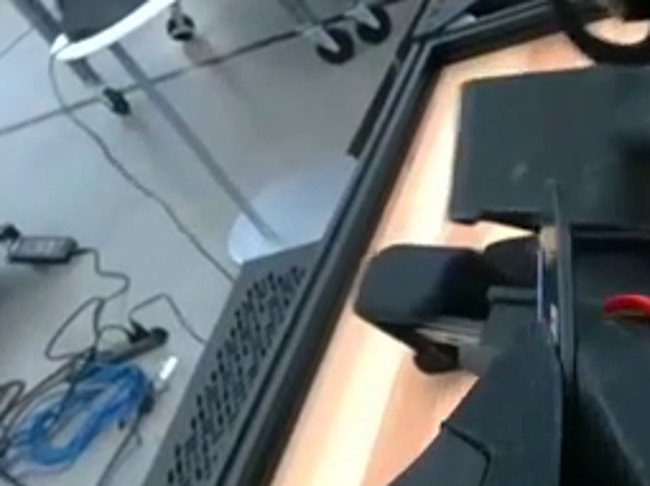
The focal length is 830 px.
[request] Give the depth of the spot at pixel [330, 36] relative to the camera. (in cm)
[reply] Looks like 271 centimeters.
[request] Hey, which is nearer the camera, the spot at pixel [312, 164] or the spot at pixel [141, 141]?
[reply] The spot at pixel [312, 164] is in front.
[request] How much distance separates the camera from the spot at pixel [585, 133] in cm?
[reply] The depth is 16 centimeters.
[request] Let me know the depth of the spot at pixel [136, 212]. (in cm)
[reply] Maybe 269 centimeters.
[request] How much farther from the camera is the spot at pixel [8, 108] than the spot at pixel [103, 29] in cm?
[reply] The spot at pixel [8, 108] sits 217 centimeters further back.
